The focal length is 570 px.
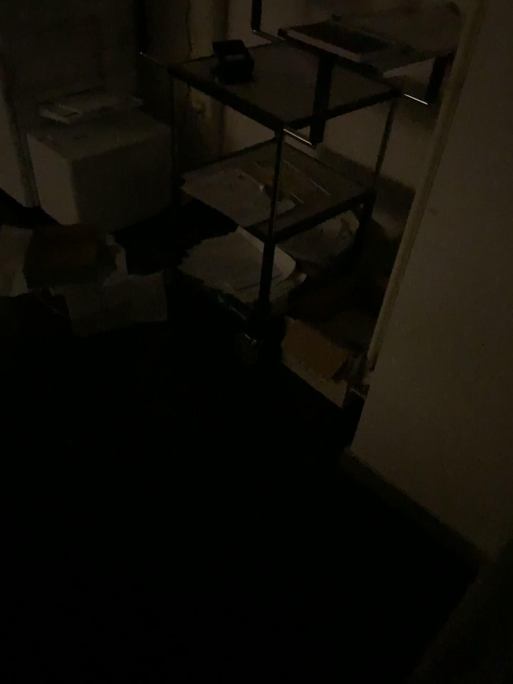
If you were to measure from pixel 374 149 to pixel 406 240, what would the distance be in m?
0.95

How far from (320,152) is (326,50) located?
896mm

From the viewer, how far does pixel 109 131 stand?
2.49 meters

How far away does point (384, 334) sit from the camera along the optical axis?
1453 millimetres

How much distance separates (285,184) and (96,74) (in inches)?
48.5

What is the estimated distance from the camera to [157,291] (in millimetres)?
2334

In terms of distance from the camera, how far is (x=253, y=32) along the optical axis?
230 centimetres

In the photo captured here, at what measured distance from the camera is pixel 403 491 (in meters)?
1.66

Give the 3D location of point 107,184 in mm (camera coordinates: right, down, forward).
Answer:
(-638, -646, 2447)

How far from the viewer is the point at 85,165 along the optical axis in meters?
2.35

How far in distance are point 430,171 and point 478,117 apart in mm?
216

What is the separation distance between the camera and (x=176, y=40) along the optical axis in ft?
8.44

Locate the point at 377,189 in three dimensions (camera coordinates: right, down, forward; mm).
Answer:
(462, -552, 2170)

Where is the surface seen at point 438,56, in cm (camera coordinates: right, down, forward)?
(43, -65, 133)

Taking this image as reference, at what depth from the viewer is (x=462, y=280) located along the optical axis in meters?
1.18

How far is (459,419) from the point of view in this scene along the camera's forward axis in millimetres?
1362

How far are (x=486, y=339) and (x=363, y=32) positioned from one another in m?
0.80
